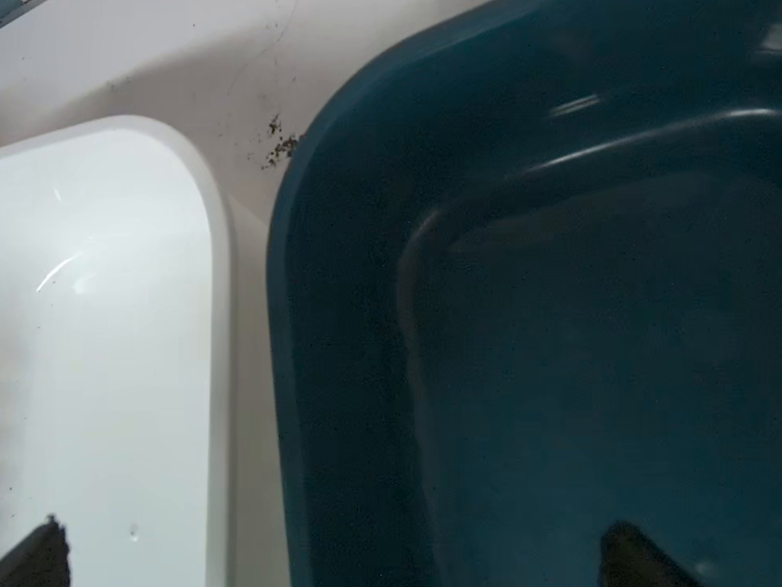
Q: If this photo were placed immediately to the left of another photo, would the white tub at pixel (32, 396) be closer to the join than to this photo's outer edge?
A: no
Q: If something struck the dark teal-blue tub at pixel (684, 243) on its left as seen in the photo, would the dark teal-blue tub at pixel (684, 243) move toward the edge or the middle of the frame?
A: the edge
